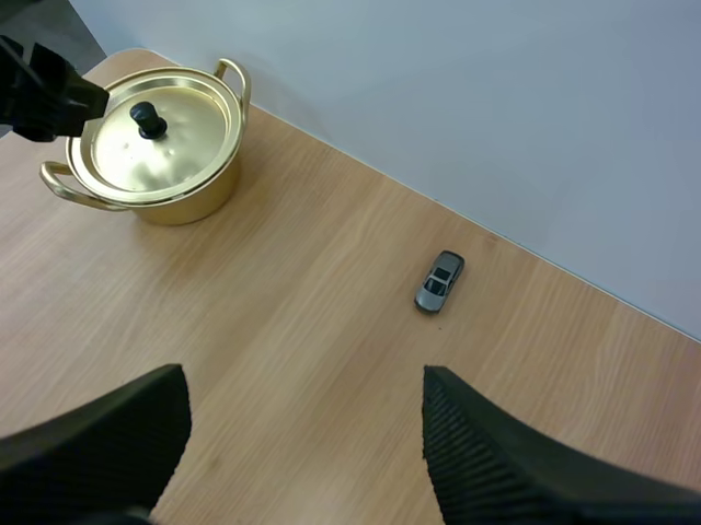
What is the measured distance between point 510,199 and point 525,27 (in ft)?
0.53

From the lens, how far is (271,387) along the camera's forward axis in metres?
0.38

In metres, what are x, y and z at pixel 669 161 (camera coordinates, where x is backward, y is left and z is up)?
(-0.267, -0.202, 0.067)

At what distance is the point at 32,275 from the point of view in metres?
0.43

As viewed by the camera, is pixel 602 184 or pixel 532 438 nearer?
pixel 532 438

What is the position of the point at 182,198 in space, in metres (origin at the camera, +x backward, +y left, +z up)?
(-0.388, 0.156, 0.063)

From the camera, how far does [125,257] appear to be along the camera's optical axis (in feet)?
1.44

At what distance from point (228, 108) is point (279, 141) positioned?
0.289 ft

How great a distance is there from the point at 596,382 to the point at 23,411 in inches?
20.14

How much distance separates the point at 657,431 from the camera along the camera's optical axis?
1.165 feet

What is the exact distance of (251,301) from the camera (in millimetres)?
415

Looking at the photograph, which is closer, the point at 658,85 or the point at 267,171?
the point at 658,85

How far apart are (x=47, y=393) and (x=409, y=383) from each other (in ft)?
1.08

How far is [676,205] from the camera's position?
0.29 m

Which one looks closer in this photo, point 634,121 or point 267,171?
point 634,121

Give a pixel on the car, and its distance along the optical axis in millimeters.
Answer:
[438,280], 398 millimeters

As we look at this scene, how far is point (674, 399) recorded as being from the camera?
36.6 cm

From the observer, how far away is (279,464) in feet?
1.16
